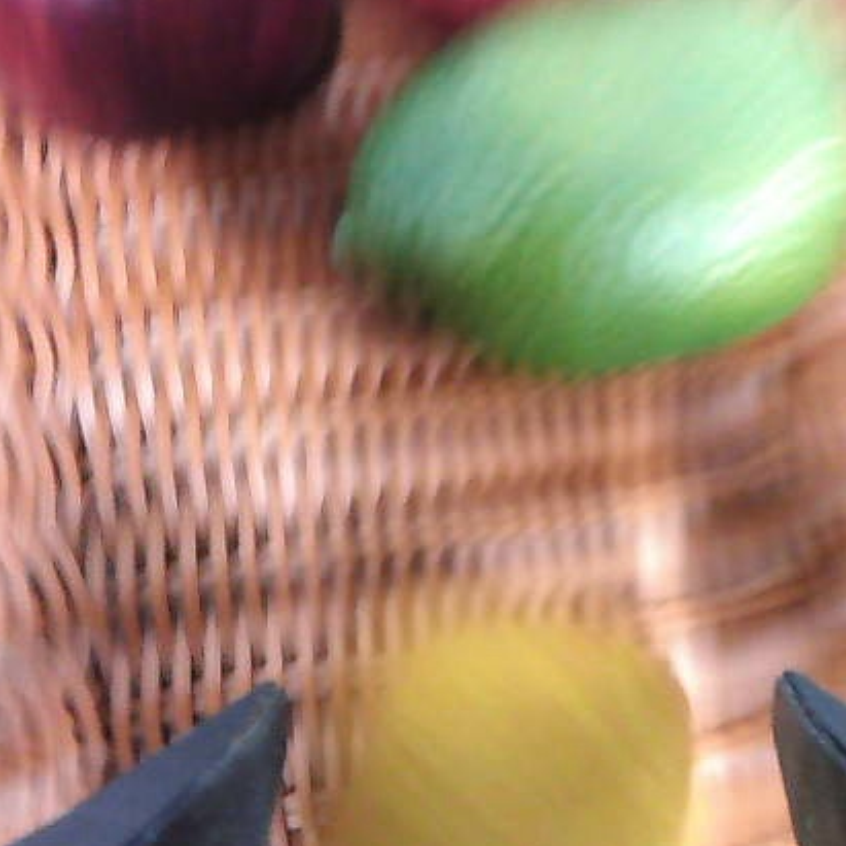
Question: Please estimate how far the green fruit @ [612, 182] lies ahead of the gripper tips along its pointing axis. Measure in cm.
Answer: Approx. 2.8cm.

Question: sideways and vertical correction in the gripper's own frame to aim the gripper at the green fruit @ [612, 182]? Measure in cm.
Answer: Move the gripper 1.0cm right and 6.4cm up.

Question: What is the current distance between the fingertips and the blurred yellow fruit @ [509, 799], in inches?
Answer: Around 0.5in, I'd say.

